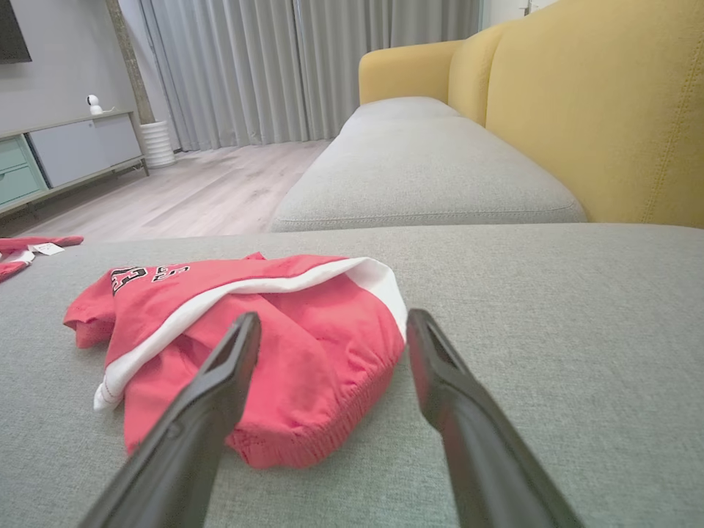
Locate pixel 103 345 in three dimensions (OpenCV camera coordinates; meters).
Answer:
(-0.194, 0.063, 0.264)

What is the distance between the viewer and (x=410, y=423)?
0.192 m

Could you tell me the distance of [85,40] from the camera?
2681 mm

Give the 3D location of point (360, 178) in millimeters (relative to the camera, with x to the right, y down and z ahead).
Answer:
(15, -166, 723)

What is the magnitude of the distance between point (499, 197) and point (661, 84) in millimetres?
238

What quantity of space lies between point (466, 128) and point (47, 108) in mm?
2770

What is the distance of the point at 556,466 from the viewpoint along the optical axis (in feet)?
0.553

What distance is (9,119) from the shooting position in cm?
209.5

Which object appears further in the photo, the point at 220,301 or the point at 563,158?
the point at 563,158

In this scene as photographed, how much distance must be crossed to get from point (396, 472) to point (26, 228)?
259.1 centimetres

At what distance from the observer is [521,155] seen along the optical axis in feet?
2.745

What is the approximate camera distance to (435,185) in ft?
2.181

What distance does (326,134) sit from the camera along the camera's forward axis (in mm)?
3709

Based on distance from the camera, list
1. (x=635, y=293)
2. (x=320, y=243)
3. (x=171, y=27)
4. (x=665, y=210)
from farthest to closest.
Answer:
(x=171, y=27)
(x=665, y=210)
(x=320, y=243)
(x=635, y=293)

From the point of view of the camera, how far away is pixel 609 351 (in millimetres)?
230

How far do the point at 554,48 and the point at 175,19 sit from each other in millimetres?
3756

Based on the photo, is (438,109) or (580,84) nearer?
(580,84)

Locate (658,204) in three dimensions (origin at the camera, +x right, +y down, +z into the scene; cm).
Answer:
(42.7, -8.3, 52.5)

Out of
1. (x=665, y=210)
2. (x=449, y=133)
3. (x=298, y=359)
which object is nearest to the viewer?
(x=298, y=359)

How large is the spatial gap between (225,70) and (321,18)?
1.025 metres

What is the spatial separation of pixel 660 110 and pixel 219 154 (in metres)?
3.539

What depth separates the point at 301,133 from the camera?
3.730 m

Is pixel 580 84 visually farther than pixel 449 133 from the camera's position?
No
